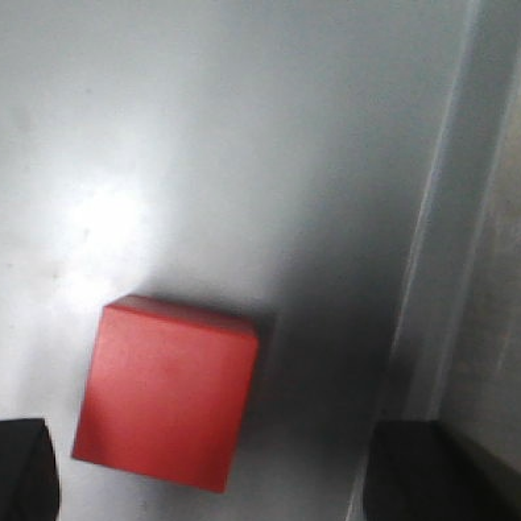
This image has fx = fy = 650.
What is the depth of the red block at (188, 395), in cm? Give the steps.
True span ≈ 3.5 cm
Endpoints: (89, 372), (243, 409)
Span in pixels = sqrt((243 - 89)^2 + (409 - 372)^2) = 158 px
Distance from the camera = focal length * true span / span in pixels = 650 * 3.5 / 158 = 14.4 cm
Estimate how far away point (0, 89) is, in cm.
17.9
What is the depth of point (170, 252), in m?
0.179
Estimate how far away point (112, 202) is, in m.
0.178
